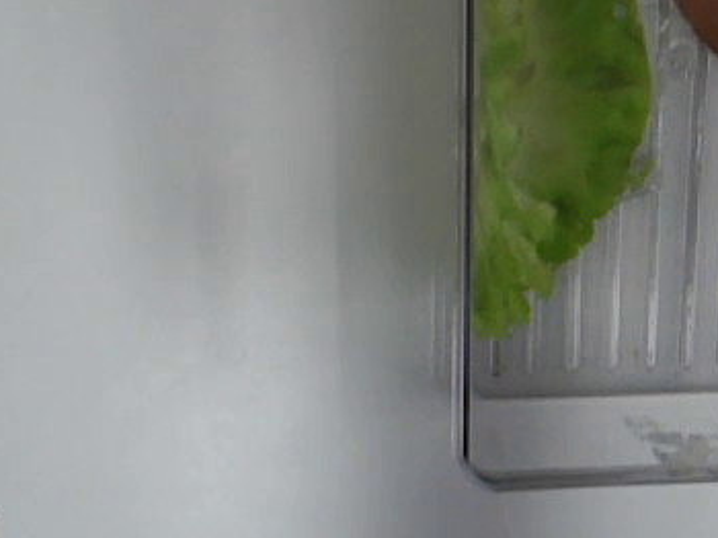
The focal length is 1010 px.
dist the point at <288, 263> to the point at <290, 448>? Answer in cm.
5.3 centimeters
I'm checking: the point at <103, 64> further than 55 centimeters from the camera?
no
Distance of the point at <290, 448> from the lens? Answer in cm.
28.7 centimeters
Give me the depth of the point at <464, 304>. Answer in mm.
281 millimeters
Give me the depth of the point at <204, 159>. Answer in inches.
10.8 inches
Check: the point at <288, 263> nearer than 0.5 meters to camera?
yes
